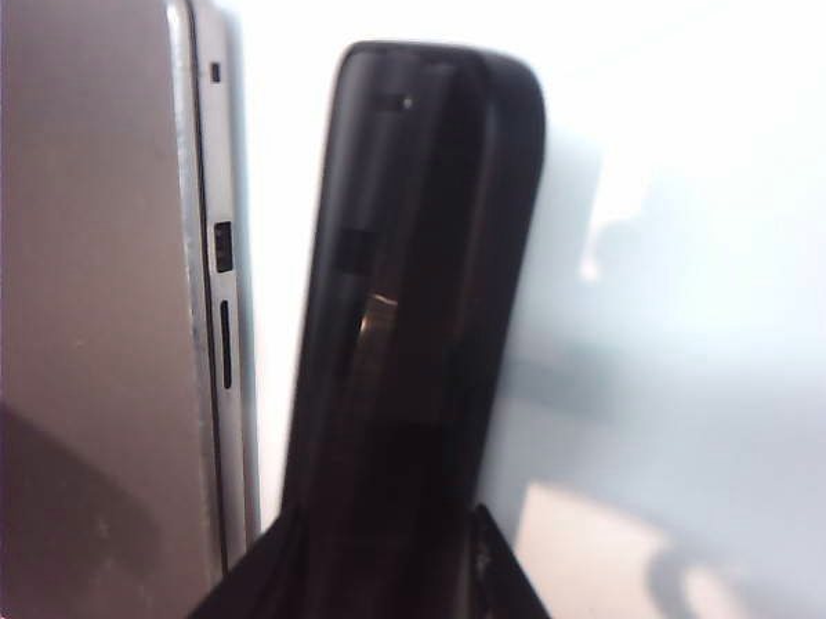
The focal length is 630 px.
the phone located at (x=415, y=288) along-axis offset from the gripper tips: 4.1 cm.
